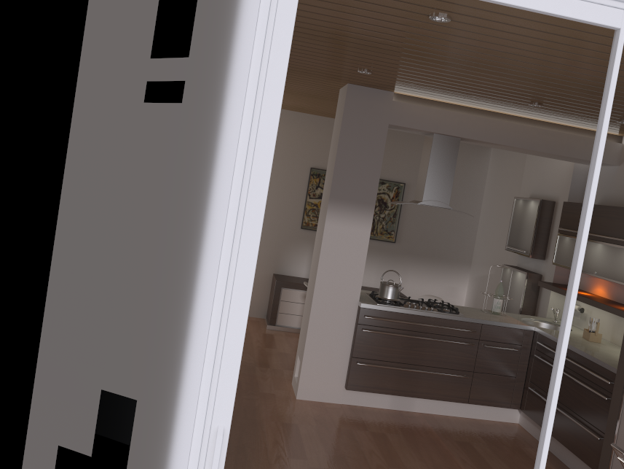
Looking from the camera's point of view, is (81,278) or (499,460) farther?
(499,460)

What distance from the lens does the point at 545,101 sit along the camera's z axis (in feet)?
15.3

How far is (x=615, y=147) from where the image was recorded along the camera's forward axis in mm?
5700

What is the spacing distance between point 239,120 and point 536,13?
61.2 inches

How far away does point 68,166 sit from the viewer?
182 cm

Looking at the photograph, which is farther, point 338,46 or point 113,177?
point 338,46

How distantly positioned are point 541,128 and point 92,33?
184 inches

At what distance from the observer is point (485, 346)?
221 inches

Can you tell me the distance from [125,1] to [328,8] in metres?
1.57

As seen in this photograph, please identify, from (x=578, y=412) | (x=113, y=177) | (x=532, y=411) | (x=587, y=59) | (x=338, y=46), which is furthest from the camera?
(x=532, y=411)

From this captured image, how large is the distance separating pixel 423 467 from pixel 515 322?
182cm

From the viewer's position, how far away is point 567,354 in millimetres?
5121

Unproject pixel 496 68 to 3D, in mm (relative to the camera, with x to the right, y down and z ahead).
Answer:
(1119, -1004, 3879)

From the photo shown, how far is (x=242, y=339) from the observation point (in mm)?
1964

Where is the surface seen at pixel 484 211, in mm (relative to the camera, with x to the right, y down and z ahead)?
(2295, -301, 8544)

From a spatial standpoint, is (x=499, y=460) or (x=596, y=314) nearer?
(x=499, y=460)

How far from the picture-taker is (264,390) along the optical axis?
564cm

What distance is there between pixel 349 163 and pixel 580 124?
2.01 m

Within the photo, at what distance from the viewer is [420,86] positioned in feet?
16.1

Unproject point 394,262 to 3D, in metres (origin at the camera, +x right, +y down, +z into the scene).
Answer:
(1.10, 0.37, 8.59)

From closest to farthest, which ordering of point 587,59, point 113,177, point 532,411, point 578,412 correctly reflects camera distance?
point 113,177, point 587,59, point 578,412, point 532,411

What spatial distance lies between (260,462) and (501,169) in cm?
537

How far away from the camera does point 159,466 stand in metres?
1.94
